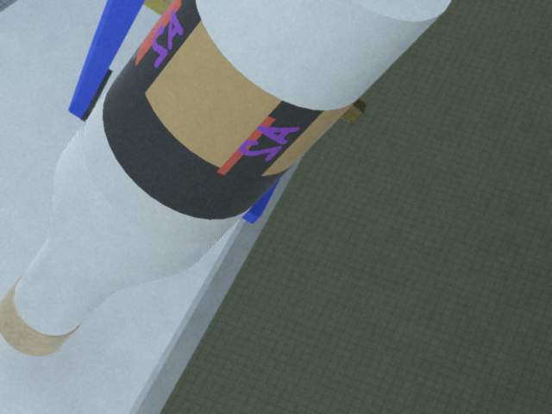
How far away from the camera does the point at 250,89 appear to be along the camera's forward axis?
0.32 metres

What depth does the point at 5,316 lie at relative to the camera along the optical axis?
0.46 meters

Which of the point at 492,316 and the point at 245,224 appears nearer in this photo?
the point at 245,224

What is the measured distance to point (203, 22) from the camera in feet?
1.06

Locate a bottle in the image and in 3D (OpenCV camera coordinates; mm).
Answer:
(197, 143), at (-23, -18, 342)

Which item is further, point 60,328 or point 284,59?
point 60,328

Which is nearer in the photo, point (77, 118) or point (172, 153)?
point (172, 153)

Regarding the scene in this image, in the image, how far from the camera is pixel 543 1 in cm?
183.6

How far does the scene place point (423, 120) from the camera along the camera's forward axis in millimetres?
1691

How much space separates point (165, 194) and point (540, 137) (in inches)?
53.90

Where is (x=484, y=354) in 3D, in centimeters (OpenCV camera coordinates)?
(25.5, 18.1, 145.0)

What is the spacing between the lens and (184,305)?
507 mm

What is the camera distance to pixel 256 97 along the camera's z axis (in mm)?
325

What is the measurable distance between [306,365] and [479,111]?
486 millimetres

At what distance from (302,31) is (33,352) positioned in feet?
0.70

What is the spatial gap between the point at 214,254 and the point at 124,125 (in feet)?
0.57

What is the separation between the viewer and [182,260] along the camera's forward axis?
0.39 m

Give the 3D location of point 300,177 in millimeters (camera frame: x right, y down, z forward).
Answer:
(34, -41, 1633)
